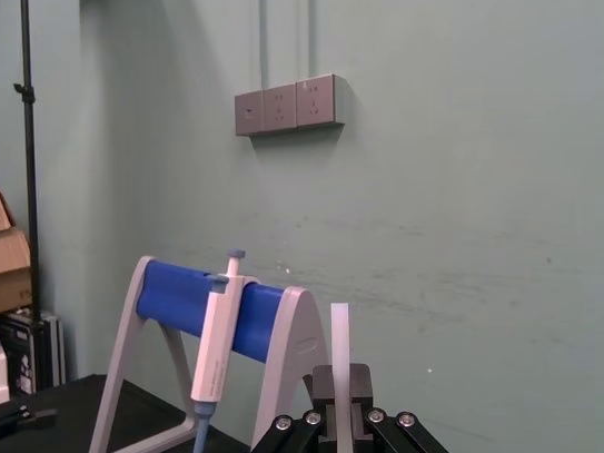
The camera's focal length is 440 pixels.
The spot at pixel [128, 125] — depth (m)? I'd estimate 1.297 metres.
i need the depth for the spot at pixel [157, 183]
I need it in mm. It's roughly 1215 millimetres from the lens.
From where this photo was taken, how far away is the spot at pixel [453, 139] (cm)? Estimated at 68.2 centimetres.
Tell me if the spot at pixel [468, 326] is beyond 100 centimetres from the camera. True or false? False.
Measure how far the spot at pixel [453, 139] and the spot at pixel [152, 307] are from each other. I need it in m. 0.504 metres
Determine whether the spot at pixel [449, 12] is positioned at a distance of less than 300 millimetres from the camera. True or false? False.
